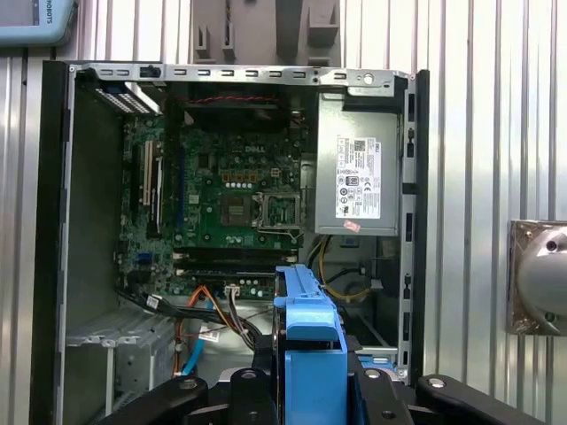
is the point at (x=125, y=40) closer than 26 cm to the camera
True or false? False
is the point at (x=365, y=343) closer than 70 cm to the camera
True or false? True
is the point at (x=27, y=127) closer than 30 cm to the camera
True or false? False
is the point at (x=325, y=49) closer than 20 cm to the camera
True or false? False
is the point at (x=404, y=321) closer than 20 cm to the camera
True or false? False
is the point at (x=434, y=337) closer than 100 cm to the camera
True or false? True
